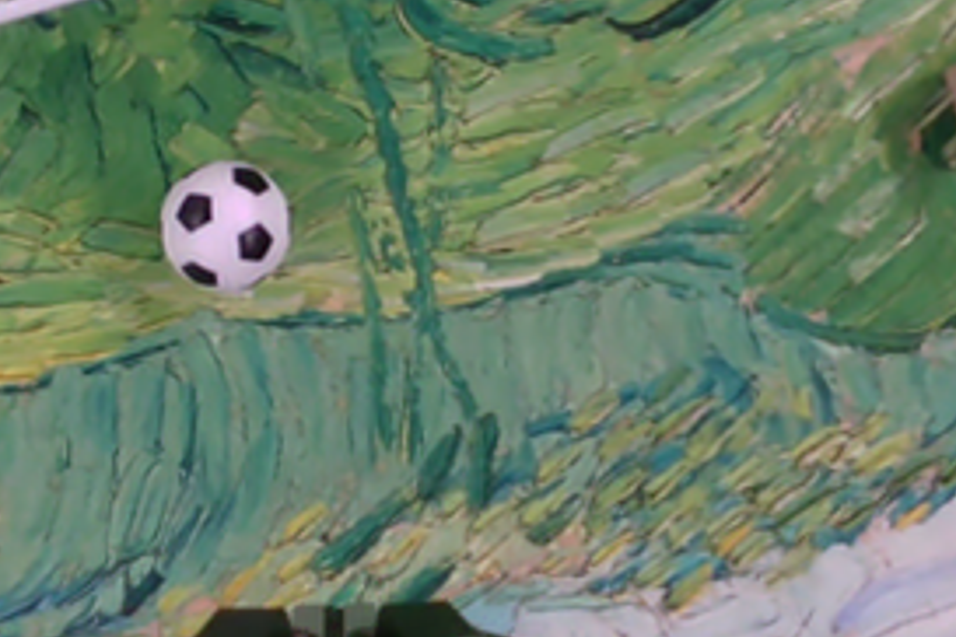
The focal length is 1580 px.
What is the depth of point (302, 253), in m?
0.450
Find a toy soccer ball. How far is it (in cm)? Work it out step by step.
Pixel: (229, 236)
Endpoints: (179, 181), (271, 272)
Size in pixels = √((271 - 179)² + (272 - 181)²) = 129 px
True size ≈ 3.4 cm
Distance from the camera = focal length · true size / size in pixels = 1580 · 3.4 / 129 = 41.6 cm
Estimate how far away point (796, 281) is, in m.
0.453
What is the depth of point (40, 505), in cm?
44.8
